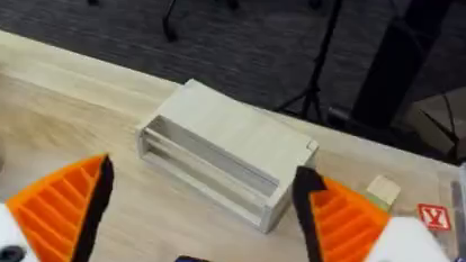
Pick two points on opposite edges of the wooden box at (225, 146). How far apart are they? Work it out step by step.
Physical span ~ 12.0 cm
Edges: (199, 190), (251, 105)
Span in pixels = sqrt((251 - 199)**2 + (190 - 105)**2) = 100 px
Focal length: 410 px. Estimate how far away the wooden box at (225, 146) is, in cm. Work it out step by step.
Distance from the camera = focal length * physical span / span in pixels = 410 * 12.0 / 100 = 49.2 cm
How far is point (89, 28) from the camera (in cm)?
219.9
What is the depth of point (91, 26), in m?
2.213
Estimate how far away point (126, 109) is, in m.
0.572
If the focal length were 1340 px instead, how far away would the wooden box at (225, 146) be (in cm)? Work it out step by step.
Distance from the camera = focal length * physical span / span in pixels = 1340 * 12.0 / 100 = 160.8 cm
